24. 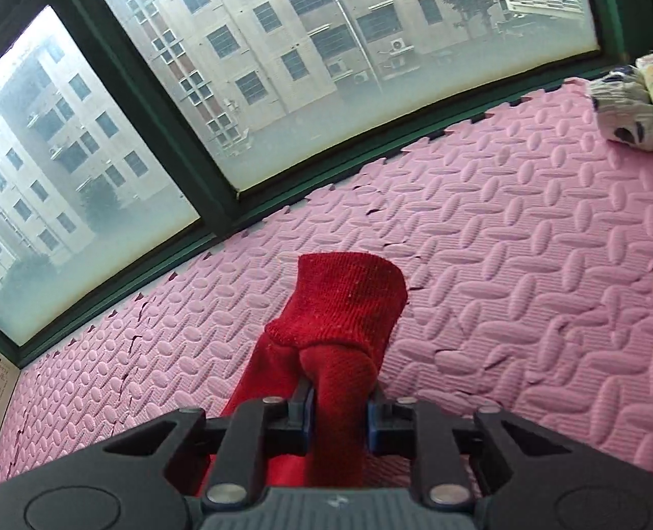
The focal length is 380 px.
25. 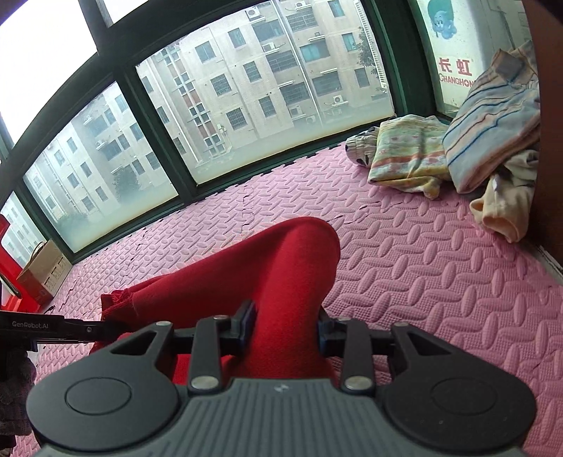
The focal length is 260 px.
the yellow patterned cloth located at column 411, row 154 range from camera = 34.0 centimetres
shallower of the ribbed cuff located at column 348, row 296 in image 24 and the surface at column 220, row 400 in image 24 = The ribbed cuff located at column 348, row 296 in image 24
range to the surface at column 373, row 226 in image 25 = 31.5 centimetres
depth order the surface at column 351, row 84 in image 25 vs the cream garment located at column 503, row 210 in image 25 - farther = The surface at column 351, row 84 in image 25
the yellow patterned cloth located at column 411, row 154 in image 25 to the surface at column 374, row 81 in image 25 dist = 33.3 centimetres
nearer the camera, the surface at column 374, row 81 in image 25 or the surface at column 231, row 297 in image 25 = The surface at column 231, row 297 in image 25
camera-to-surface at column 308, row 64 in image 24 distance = 39.8 centimetres
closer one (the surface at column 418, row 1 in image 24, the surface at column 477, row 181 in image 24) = The surface at column 477, row 181 in image 24
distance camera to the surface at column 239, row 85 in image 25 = 53.1 centimetres
